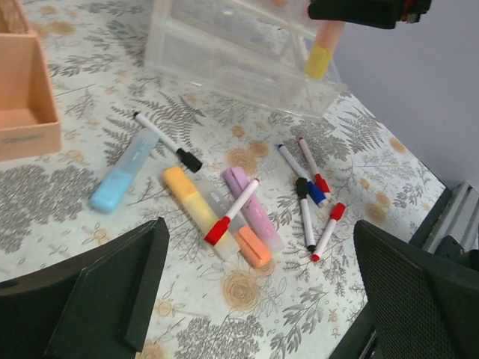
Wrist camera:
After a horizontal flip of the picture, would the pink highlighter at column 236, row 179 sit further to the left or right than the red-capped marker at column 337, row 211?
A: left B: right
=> B
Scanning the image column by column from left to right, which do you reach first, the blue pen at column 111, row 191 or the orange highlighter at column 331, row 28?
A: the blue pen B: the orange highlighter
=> A
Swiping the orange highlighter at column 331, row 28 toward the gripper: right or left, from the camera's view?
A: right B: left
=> B
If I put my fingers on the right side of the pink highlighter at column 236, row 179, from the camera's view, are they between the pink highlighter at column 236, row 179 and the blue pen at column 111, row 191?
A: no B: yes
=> A
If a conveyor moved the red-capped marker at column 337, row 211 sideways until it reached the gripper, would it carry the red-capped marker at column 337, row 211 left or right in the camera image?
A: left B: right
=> A
